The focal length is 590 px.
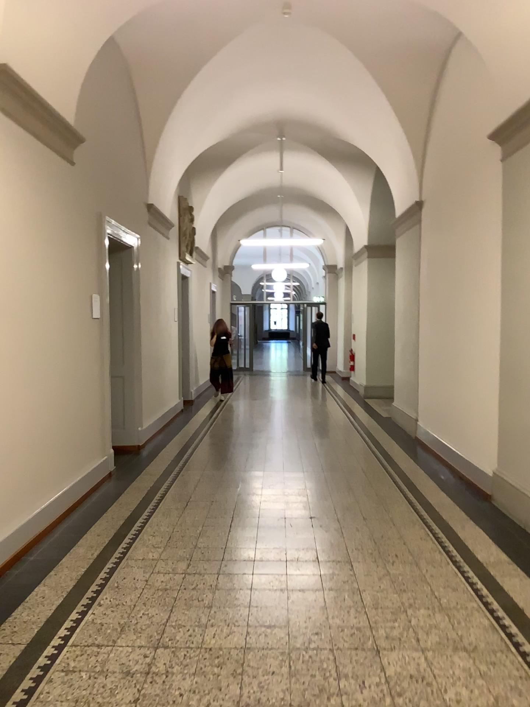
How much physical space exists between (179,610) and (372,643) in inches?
38.7

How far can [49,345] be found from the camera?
429cm

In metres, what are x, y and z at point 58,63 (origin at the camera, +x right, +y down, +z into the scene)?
(-1.56, -2.16, 4.43)

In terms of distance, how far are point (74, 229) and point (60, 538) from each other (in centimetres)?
245

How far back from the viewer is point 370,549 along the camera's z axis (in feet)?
12.6

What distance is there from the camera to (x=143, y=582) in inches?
131

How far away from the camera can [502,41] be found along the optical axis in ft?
15.0

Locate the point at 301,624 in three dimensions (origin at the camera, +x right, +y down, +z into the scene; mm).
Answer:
(170, 1335, 2891)

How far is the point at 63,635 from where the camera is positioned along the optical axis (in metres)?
2.78

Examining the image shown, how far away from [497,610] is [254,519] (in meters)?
1.88

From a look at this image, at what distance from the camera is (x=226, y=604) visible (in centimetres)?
309

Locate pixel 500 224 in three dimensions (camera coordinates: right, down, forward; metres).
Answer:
(1.83, -1.00, 4.64)

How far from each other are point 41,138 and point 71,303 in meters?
1.30

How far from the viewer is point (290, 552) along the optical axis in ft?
12.4

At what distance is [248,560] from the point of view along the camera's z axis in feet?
12.0

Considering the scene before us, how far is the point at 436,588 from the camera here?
3.28 meters
